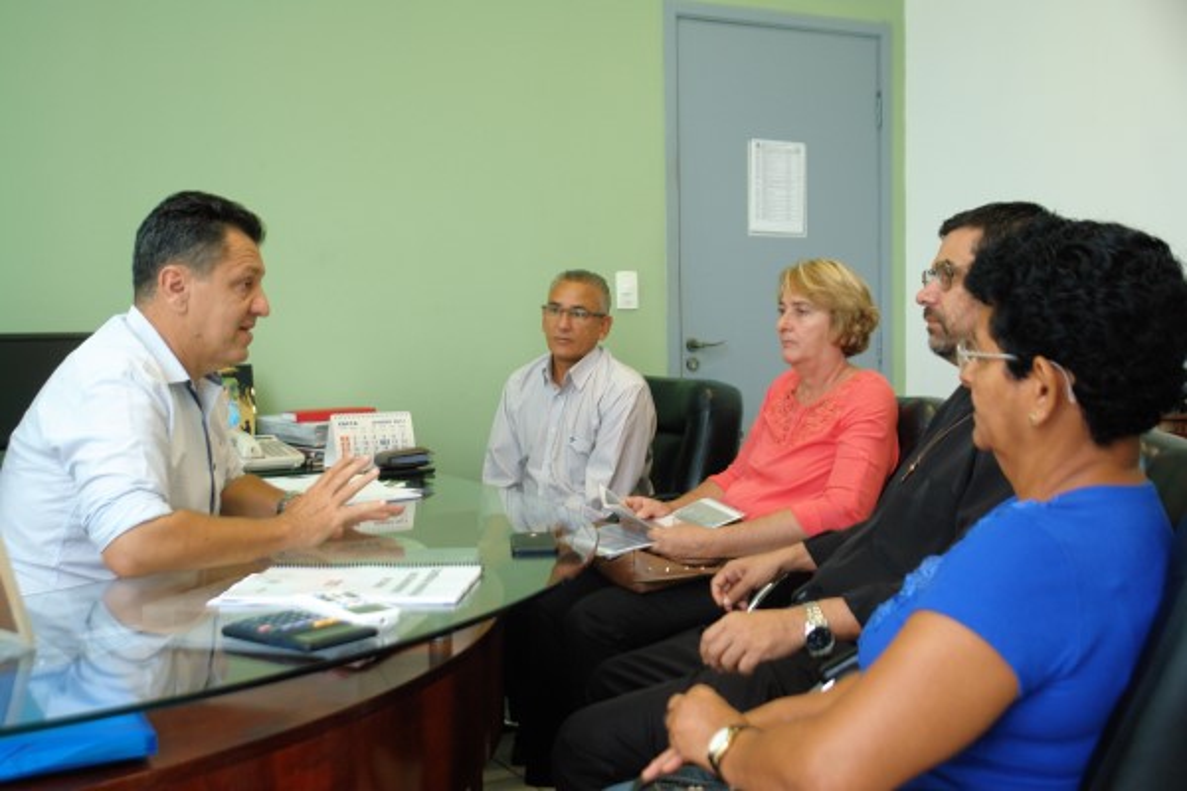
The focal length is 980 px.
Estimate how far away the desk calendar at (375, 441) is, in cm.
297.5
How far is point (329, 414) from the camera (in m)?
3.219
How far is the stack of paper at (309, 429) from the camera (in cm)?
316.6
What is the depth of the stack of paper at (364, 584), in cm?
142.4
